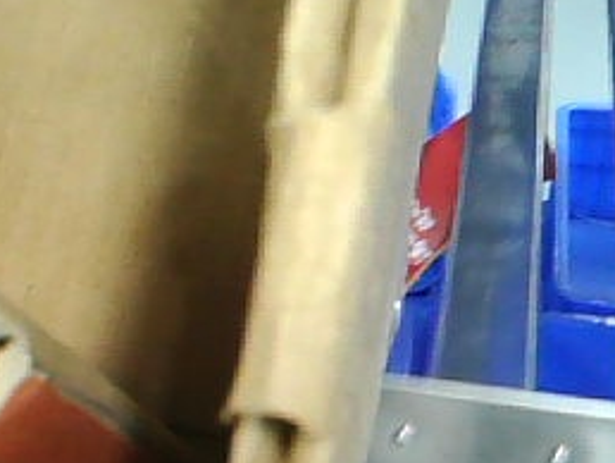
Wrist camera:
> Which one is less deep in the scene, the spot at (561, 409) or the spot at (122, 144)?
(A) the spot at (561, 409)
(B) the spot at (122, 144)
B
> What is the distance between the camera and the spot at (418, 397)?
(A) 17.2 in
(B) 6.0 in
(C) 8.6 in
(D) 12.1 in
A
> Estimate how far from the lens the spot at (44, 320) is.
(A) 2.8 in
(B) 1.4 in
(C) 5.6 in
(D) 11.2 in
D
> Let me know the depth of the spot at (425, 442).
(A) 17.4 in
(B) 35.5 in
A
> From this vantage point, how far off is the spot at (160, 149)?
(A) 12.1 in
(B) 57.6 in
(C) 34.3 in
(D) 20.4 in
A
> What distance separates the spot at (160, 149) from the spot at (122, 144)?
0.4 in
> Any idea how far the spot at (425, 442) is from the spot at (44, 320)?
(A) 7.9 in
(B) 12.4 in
A
